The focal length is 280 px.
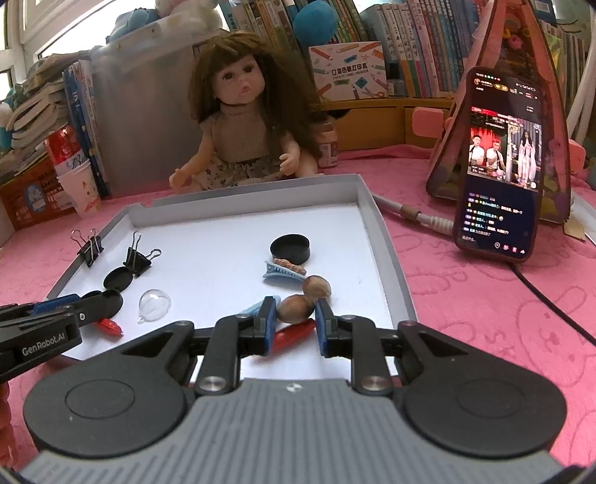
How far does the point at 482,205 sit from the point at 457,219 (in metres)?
0.026

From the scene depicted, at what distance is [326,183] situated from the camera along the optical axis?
29.3 cm

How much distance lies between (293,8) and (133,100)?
12.73 inches

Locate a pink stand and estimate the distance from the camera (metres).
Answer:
(456, 146), 0.236 metres

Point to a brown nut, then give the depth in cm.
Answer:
[294, 308], 15.7 cm

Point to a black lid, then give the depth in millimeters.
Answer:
(289, 247), 235 millimeters

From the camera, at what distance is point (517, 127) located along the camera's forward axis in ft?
0.544

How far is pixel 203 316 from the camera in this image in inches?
7.71

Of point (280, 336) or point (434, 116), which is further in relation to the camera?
point (434, 116)

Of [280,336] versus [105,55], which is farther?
[105,55]

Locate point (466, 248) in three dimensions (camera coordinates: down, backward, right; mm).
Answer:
(9, -200, 143)

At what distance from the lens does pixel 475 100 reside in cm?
18.0

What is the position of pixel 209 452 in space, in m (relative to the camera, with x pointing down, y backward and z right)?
(0.037, -0.035, -0.015)

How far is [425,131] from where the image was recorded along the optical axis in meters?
0.282

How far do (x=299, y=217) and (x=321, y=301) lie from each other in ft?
0.551

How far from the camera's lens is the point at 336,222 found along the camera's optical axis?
0.271 m

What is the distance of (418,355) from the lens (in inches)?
2.61

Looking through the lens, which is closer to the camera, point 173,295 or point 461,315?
point 461,315

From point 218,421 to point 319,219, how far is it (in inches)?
9.70

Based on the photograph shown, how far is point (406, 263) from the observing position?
0.701 feet
